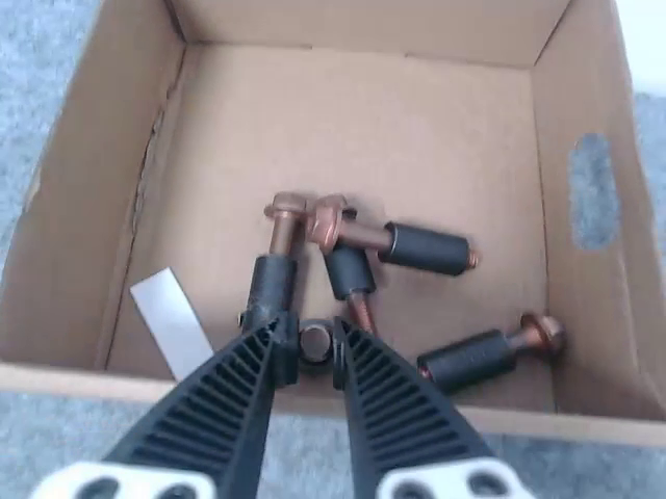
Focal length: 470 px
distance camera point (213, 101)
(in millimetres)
Somewhere near 234 millimetres.
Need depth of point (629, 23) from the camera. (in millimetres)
I'd estimate 232 millimetres.
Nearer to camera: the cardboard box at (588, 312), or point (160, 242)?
It looks like the cardboard box at (588, 312) is nearer.
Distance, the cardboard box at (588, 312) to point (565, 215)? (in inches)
Just about 1.9 inches.
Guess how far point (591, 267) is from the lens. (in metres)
The camera is 0.181 metres from point (591, 267).
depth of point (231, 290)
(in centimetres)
About 20.2 centimetres.
